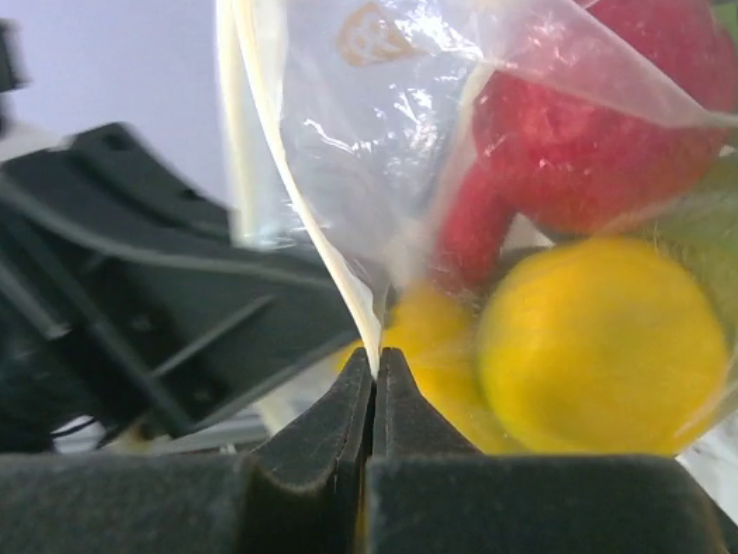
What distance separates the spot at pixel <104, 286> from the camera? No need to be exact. 17 cm
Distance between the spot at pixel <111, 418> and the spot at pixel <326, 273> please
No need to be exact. 8 cm
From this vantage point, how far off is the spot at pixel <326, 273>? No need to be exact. 16 cm
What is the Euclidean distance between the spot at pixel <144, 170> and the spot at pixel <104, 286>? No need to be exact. 4 cm
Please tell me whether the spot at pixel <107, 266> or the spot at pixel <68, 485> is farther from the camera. the spot at pixel <107, 266>
